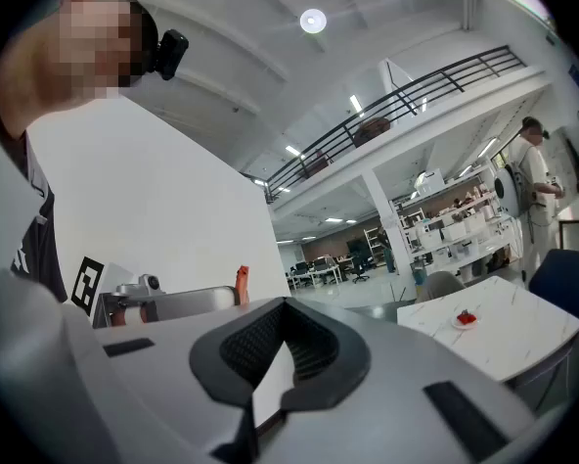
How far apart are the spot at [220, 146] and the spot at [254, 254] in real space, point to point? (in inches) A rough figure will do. 202 in
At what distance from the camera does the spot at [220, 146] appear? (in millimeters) 4518 mm
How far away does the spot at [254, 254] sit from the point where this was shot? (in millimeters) 1173 mm
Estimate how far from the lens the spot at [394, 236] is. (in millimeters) 2120 mm
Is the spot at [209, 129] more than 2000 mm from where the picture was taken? yep
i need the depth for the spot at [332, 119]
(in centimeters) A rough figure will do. 454 cm
